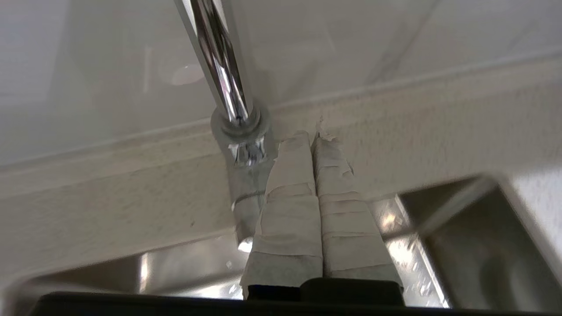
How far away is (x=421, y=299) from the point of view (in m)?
0.445

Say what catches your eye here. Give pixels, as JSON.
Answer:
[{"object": "lever", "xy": [246, 197]}]

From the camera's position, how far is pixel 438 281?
0.451 metres
